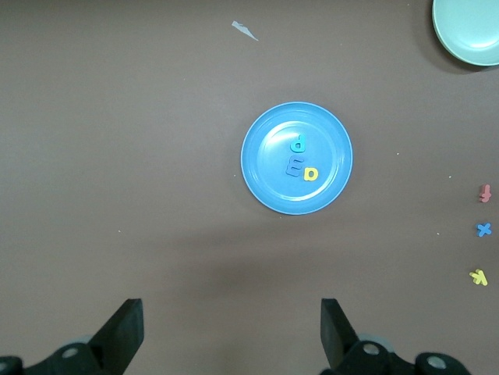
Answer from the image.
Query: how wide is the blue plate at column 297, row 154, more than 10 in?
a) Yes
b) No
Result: b)
